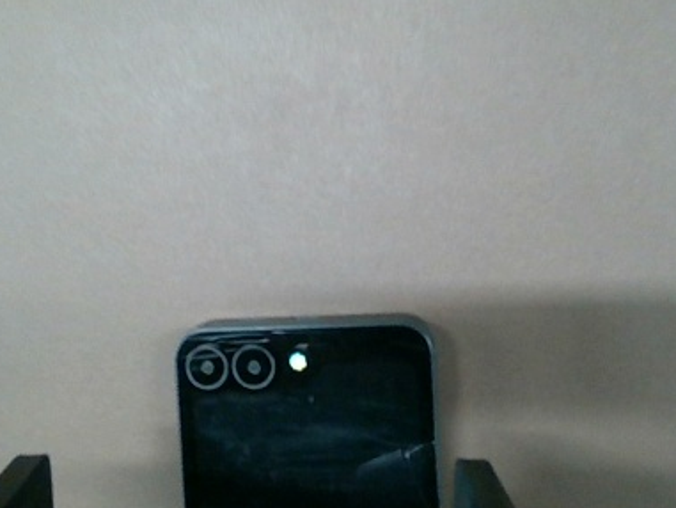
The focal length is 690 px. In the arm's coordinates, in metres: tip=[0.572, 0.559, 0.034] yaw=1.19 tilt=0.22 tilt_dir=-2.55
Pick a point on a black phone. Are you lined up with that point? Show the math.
Black phone: pixel (309, 459)
Spot straight below the gripper: (280, 444)
Error right in the picture ~ 0.008 m
Error up in the picture ~ -0.003 m
Picture right, in the arm's axes = (cos(yaw), sin(yaw)) = (cos(1.19), sin(1.19)) = (0.372, 0.928)
Picture up, in the arm's axes = (-sin(yaw), cos(yaw)) = (-0.928, 0.372)
Move = error right * picture right + error up * picture up = 0.008 * (0.372, 0.928) + (-0.003) * (-0.928, 0.372) = (0.006, 0.006) m
New position = tip + move = (0.572, 0.559) + (0.006, 0.006) = (0.578, 0.565) m
Distance to move = sqrt(0.006**2 + 0.006**2) = 0.008 m
Lined up (within 0.02 m)? 0.008 < 0.02, so yes
